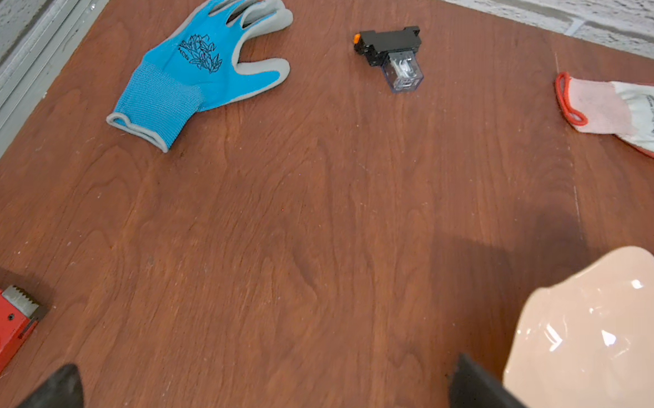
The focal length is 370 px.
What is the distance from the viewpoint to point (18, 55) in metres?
0.358

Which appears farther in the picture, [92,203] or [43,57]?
[43,57]

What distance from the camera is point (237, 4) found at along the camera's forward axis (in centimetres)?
37.7

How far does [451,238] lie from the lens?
35.7cm

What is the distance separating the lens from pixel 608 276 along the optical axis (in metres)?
0.321

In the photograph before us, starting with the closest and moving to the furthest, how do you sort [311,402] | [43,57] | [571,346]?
[311,402], [571,346], [43,57]

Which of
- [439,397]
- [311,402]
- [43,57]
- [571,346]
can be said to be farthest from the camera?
[43,57]

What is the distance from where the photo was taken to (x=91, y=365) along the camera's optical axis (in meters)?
0.249

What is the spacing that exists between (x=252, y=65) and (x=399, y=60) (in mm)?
158

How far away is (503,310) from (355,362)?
5.24 inches

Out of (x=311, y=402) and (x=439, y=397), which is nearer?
(x=311, y=402)

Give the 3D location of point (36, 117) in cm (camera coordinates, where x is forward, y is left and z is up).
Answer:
(30.1, 26.7, 7.3)

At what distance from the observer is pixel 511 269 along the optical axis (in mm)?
359

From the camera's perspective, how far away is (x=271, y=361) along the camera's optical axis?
11.10 inches

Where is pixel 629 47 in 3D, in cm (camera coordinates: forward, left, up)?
(53.6, -38.9, 19.5)

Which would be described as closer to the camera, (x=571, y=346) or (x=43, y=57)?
(x=571, y=346)

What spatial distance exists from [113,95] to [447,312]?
34.9 centimetres

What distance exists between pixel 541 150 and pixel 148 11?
1.467 ft

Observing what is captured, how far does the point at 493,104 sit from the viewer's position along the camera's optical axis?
0.437m

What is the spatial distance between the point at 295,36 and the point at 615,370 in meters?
0.394

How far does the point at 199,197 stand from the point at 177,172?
0.099ft

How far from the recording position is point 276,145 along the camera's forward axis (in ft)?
1.150

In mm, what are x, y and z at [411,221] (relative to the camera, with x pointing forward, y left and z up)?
(354, -72, -13)
